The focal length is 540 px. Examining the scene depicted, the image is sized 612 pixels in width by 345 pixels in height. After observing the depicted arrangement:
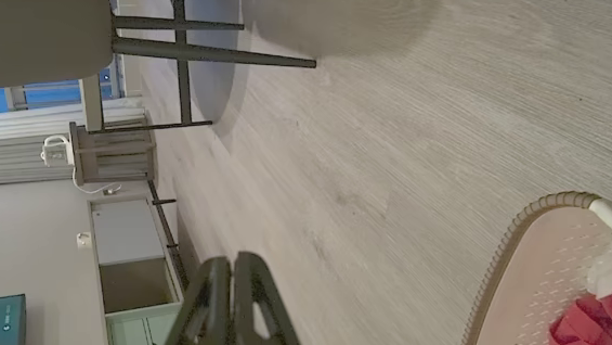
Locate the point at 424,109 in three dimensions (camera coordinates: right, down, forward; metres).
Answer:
(0.161, -0.088, 0.773)

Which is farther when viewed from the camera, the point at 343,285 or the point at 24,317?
the point at 24,317

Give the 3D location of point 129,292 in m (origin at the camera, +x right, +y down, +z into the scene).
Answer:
(-0.822, 0.559, 2.383)

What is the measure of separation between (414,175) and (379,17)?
0.248 metres

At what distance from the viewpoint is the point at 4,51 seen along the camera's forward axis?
0.833m

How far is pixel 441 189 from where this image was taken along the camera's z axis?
758 millimetres

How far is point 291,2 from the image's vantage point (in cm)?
114.6

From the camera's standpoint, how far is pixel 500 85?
634mm

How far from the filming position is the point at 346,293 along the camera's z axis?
107.0 cm

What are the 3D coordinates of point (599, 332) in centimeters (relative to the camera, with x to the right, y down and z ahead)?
(24.3, 13.4, 47.9)

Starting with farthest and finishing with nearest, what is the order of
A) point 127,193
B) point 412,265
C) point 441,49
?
point 127,193 → point 412,265 → point 441,49

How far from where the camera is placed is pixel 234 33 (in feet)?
5.014

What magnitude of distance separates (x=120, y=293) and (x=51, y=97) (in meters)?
1.704

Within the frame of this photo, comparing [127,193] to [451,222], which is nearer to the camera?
[451,222]

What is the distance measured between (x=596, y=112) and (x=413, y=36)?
29.8 cm

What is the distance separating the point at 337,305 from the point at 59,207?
2633 mm

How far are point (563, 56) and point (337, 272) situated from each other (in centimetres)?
65.3

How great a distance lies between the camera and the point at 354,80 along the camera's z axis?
0.940 meters

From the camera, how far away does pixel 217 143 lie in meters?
1.860

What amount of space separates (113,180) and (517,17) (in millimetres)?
3071

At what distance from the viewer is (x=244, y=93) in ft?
4.987

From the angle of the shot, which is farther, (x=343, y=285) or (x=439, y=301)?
(x=343, y=285)

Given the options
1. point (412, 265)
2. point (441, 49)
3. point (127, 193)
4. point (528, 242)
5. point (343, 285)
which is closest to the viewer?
point (528, 242)
